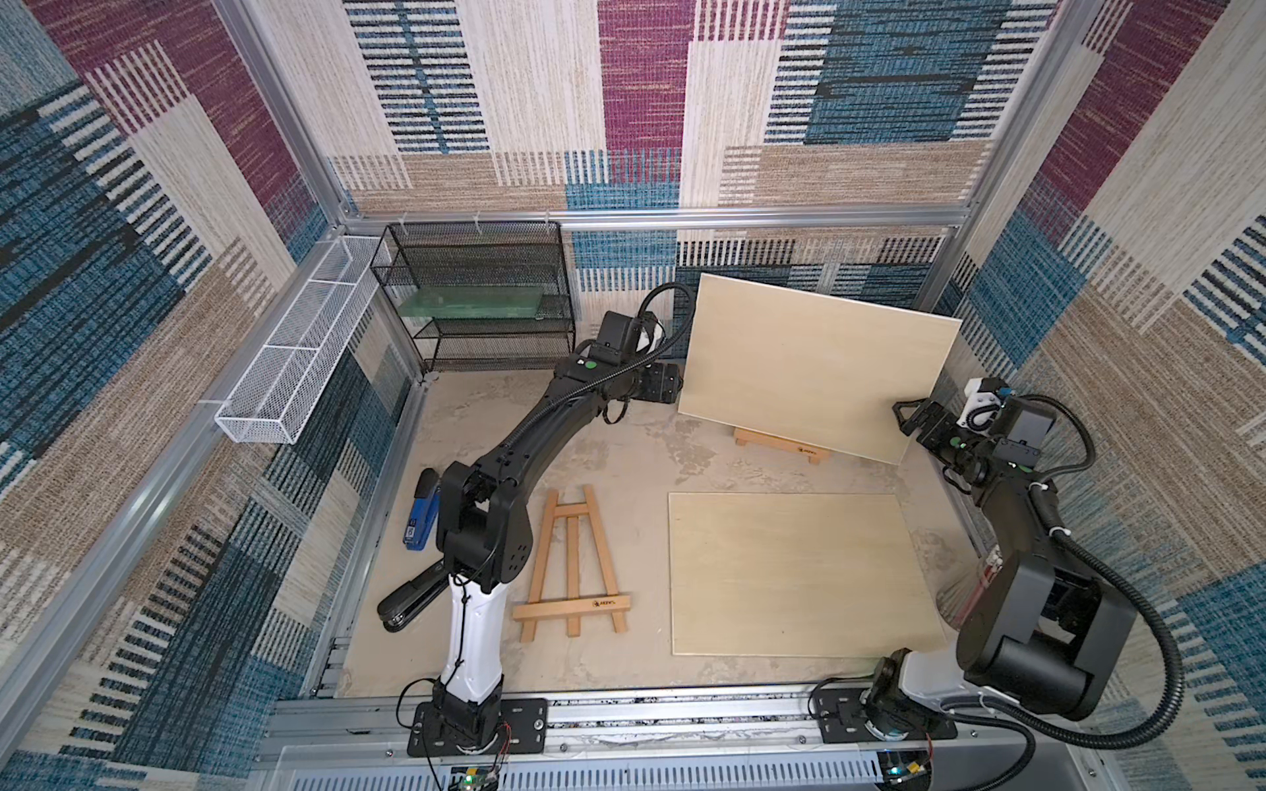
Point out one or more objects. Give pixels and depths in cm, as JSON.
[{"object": "green board on shelf", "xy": [428, 300], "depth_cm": 100.3}, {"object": "white wire mesh basket", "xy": [277, 386], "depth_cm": 73.2}, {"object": "black wire mesh shelf", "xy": [464, 292], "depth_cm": 108.4}]
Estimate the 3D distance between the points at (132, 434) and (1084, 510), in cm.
125.8
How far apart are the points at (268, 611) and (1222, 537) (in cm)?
126.5
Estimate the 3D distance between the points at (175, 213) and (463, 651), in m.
0.646
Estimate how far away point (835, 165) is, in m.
0.903
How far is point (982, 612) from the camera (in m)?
0.487
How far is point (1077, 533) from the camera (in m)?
0.760
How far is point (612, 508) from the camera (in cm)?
99.0
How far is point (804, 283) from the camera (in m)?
1.112
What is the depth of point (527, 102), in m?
0.806
